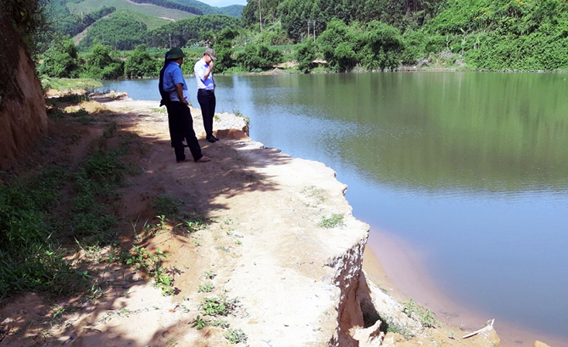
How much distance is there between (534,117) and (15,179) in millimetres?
17788

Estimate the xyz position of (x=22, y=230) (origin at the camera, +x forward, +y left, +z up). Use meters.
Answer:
(3.43, 2.02, -0.44)

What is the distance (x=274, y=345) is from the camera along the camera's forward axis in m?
2.66

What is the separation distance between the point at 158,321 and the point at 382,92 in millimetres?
24589

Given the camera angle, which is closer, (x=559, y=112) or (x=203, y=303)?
(x=203, y=303)

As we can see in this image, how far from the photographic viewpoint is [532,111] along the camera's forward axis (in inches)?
725

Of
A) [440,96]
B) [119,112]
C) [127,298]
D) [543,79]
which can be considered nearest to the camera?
[127,298]

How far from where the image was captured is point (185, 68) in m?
51.3

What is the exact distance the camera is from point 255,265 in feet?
11.7

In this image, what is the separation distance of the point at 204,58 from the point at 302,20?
2570 inches

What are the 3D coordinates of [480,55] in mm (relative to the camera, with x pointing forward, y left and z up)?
(41875, -18543, 11112)

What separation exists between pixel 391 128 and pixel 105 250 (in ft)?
42.7

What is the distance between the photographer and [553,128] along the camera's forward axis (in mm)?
15250

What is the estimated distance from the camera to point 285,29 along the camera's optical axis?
234 feet

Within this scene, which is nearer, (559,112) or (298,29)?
(559,112)

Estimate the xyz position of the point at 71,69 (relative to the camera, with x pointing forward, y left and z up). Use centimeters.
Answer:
(4500, 2149, 1053)

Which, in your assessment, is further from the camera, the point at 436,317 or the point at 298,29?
the point at 298,29

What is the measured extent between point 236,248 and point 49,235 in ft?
5.01

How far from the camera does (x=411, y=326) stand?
4898 millimetres

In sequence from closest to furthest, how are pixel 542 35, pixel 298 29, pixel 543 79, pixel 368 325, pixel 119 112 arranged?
pixel 368 325 → pixel 119 112 → pixel 543 79 → pixel 542 35 → pixel 298 29

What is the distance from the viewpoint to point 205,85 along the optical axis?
721 cm

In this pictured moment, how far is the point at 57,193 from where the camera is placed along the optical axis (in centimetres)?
461

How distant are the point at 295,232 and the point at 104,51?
49.4 metres
